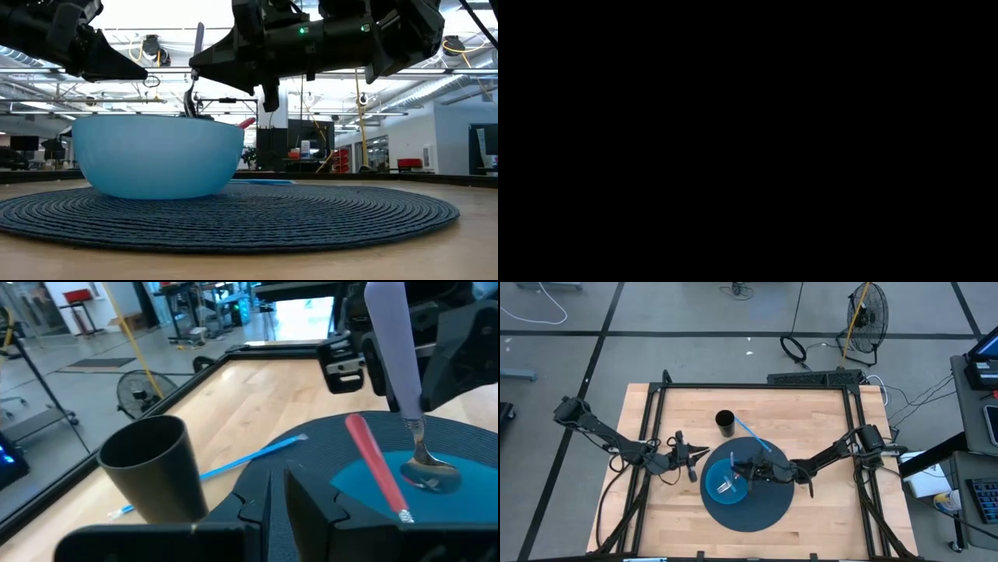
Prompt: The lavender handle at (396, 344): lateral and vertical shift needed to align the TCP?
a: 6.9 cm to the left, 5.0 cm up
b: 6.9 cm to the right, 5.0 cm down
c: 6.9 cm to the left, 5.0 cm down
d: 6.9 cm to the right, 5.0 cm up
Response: d

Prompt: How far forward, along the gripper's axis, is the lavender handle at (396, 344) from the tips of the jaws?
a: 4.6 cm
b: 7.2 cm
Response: a

